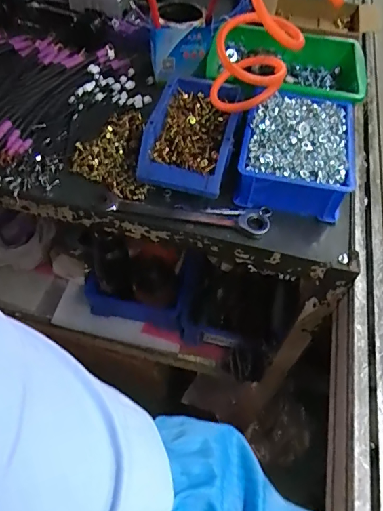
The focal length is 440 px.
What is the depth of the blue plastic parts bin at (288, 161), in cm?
62.4
